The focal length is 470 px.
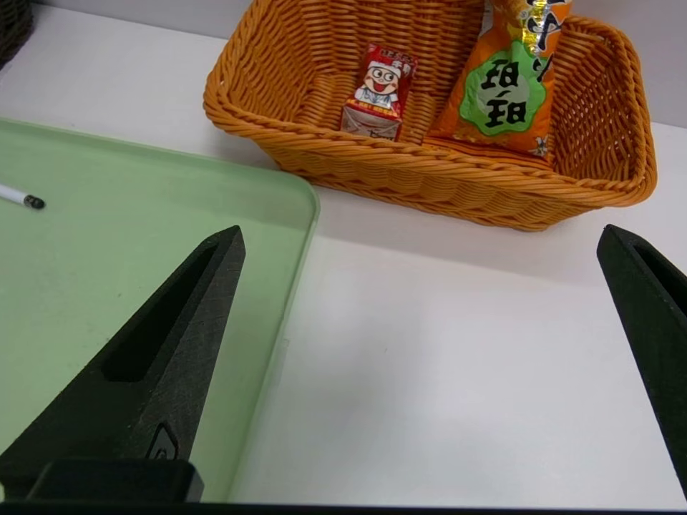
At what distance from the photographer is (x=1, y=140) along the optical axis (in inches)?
15.39

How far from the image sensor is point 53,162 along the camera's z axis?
380mm

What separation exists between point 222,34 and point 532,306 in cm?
39.1

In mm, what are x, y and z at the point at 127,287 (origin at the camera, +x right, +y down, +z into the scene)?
(-145, 20, 325)

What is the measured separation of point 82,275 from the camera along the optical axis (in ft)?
1.078

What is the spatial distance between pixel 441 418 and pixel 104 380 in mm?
244

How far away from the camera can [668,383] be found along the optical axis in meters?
0.082

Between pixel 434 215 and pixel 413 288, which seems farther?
pixel 434 215

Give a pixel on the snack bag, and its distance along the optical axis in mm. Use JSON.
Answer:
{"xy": [509, 90], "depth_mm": 327}

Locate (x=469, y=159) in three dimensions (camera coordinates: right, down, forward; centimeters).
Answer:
(7.7, -6.0, 27.8)

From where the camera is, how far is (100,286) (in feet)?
1.064

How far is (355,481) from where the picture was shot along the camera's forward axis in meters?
0.264

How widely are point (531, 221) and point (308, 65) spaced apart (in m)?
0.239

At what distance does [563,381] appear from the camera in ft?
0.969

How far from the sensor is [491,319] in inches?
12.53

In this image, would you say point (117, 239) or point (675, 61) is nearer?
point (117, 239)

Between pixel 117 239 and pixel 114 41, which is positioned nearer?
pixel 117 239

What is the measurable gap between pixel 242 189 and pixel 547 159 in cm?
25.3

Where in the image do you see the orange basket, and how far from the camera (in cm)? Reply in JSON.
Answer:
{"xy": [419, 169], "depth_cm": 27.9}
